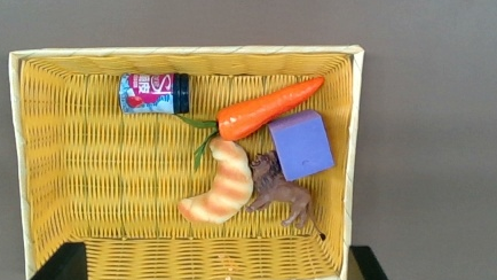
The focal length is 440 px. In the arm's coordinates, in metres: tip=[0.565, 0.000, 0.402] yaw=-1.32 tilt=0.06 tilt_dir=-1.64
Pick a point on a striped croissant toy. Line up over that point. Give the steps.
Striped croissant toy: pixel (231, 188)
Where the gripper would land: (222, 99)
Offset right in the image ≈ 0.009 m
Offset up in the image ≈ -0.106 m
Image right, in the arm's axes = (cos(yaw), sin(yaw)) = (cos(-1.32), sin(-1.32)) = (0.248, -0.969)
Image up, in the arm's axes = (-sin(yaw), cos(yaw)) = (0.969, 0.248)
Move = offset right × image right + offset up × image up = 0.009 × (0.248, -0.969) + (-0.106) × (0.969, 0.248) = (-0.100, -0.035) m
New position = tip + move = (0.565, 0.000) + (-0.100, -0.035) = (0.465, -0.035) m
Distance to move = √((-0.100)² + (-0.035)²) = 0.106 m
Lined up before the move (within 0.02 m)? 0.106 ≥ 0.02, so no
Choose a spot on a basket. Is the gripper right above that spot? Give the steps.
Basket: pixel (107, 175)
Where the gripper would land: (222, 99)
Offset right in the image ≈ -0.150 m
Offset up in the image ≈ -0.096 m
Image right, in the arm's axes = (cos(yaw), sin(yaw)) = (cos(-1.32), sin(-1.32)) = (0.248, -0.969)
Image up, in the arm's axes = (-sin(yaw), cos(yaw)) = (0.969, 0.248)
Move = offset right × image right + offset up × image up = -0.150 × (0.248, -0.969) + (-0.096) × (0.969, 0.248) = (-0.130, 0.122) m
New position = tip + move = (0.565, 0.000) + (-0.130, 0.122) = (0.435, 0.122) m
Distance to move = √((-0.130)² + 0.122²) = 0.178 m
Lined up (within 0.02 m)? 0.178 ≥ 0.02, so no
